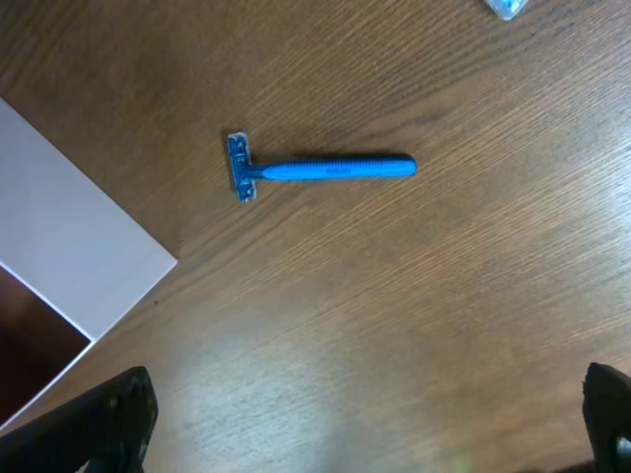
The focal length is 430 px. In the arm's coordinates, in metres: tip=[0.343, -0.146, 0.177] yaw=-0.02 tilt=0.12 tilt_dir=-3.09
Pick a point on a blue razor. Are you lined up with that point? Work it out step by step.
Blue razor: at (396, 164)
Spot straight below the gripper: (397, 168)
Gap right in the image: about -0.001 m
Gap up in the image: about 0.002 m
Image right, in the arm's axes = (cos(yaw), sin(yaw)) = (cos(-0.02), sin(-0.02)) = (1.000, -0.020)
Image up, in the arm's axes = (-sin(yaw), cos(yaw)) = (0.020, 1.000)
Move = gap right * image right + gap up * image up = -0.001 * (1.000, -0.020) + 0.002 * (0.020, 1.000) = (-0.001, 0.002) m
Target = tip + move = (0.343, -0.146) + (-0.001, 0.002) = (0.342, -0.144) m
Length of the move = sqrt((-0.001)^2 + 0.002^2) = 0.002 m
Lined up (within 0.02 m)? 0.002 < 0.02, so yes
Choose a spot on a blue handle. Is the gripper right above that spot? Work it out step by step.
Blue handle: at (358, 168)
Spot straight below the gripper: (397, 168)
Gap right in the image: about -0.024 m
Gap up in the image: about -0.001 m
Image right, in the arm's axes = (cos(yaw), sin(yaw)) = (cos(-0.02), sin(-0.02)) = (1.000, -0.020)
Image up, in the arm's axes = (-sin(yaw), cos(yaw)) = (0.020, 1.000)
Move = gap right * image right + gap up * image up = -0.024 * (1.000, -0.020) + (-0.001) * (0.020, 1.000) = (-0.024, -0.001) m
Target = tip + move = (0.343, -0.146) + (-0.024, -0.001) = (0.319, -0.147) m
Length of the move = sqrt((-0.024)^2 + (-0.001)^2) = 0.024 m
Lined up (within 0.02 m)? 0.024 >= 0.02, so no
